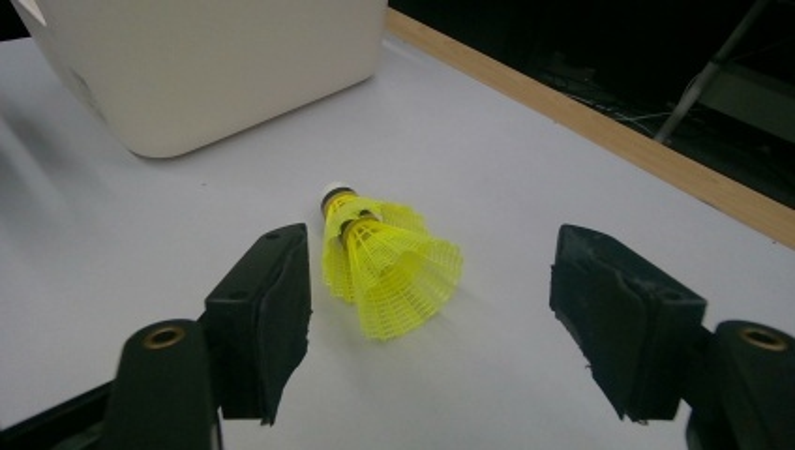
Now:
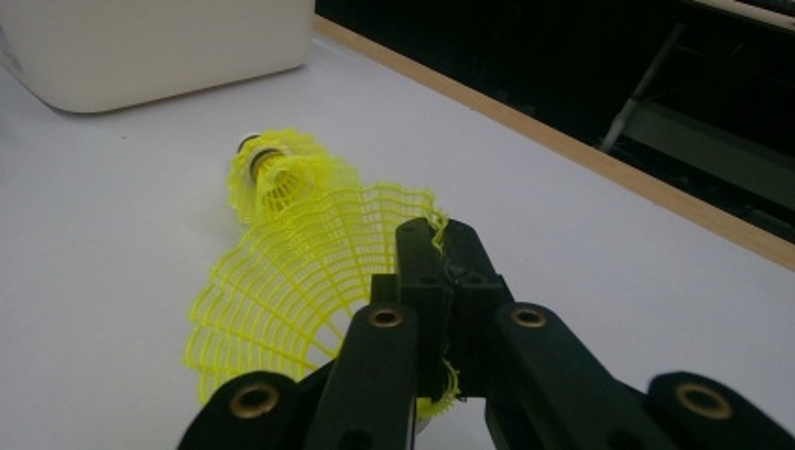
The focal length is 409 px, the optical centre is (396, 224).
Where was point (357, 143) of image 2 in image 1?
[436, 176]
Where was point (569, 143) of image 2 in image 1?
[661, 154]
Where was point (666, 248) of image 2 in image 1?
[791, 302]
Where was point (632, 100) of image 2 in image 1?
[713, 63]
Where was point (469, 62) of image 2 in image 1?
[526, 26]
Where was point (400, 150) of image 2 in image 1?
[482, 183]
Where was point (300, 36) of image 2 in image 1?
[370, 48]
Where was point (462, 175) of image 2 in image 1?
[551, 212]
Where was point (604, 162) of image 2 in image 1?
[703, 176]
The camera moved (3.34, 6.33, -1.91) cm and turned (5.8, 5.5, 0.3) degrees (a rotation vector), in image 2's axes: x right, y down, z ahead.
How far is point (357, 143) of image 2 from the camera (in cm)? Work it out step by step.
In image 1: (436, 176)
Lens distortion: small
With the camera's turn undone = (436, 176) rotated by (-5.8, -5.5, -0.3) degrees = (396, 218)
Shift in y = 218 - 143 = 75 px
Pixels from centre = 218 - 224 = -6 px
Depth = (focal length * move down - pixels from centre * move ahead) / shift = (409 * 6.33 - (-6) * (-1.91)) / 75 = (2588.97 - 11.46) / 75 = 2577.51 / 75 = 34.4 cm
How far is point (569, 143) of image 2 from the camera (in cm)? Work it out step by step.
In image 1: (661, 154)
Lens distortion: small
With the camera's turn undone = (661, 154) rotated by (-5.8, -5.5, -0.3) degrees = (605, 197)
Shift in y = 197 - 143 = 54 px
Pixels from centre = 197 - 224 = -27 px
Depth = (focal length * move down - pixels from centre * move ahead) / shift = (409 * 6.33 - (-27) * (-1.91)) / 54 = (2588.97 - 51.57) / 54 = 2537.4 / 54 = 47.0 cm
